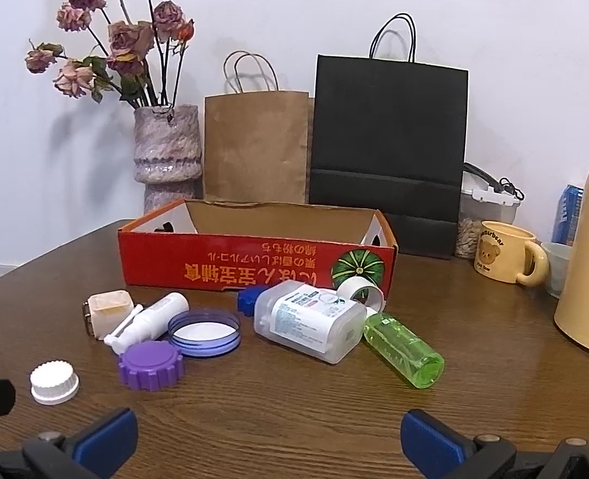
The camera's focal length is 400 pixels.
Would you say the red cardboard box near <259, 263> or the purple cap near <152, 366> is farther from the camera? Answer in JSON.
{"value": "red cardboard box"}

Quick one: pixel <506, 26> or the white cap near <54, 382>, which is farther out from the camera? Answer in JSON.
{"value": "pixel <506, 26>"}

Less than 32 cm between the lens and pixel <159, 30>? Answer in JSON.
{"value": false}

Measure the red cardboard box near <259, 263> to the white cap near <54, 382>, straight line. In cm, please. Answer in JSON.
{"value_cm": 26.1}

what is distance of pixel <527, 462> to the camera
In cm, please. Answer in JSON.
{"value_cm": 7.2}

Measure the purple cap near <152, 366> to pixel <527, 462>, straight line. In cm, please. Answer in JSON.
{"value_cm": 27.4}

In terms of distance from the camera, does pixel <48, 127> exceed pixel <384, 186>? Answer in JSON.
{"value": true}

